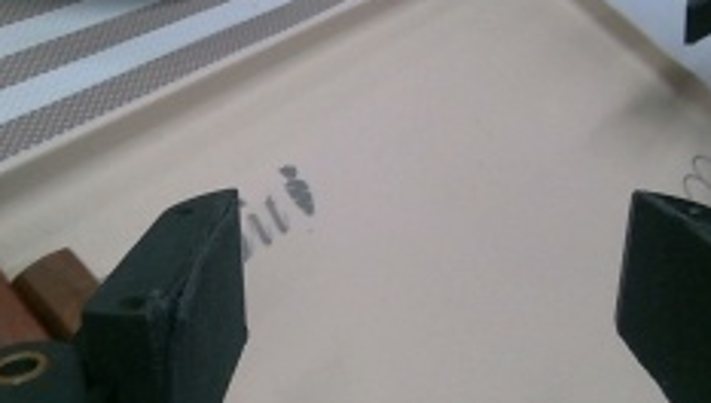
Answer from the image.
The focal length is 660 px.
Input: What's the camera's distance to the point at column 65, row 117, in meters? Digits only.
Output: 0.208
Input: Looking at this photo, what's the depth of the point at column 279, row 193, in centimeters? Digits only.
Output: 21.9
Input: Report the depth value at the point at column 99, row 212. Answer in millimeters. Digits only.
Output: 189
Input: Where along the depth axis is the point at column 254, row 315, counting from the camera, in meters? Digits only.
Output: 0.189
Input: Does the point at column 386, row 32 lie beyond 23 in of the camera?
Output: No.
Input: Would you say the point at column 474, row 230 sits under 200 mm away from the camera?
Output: No.
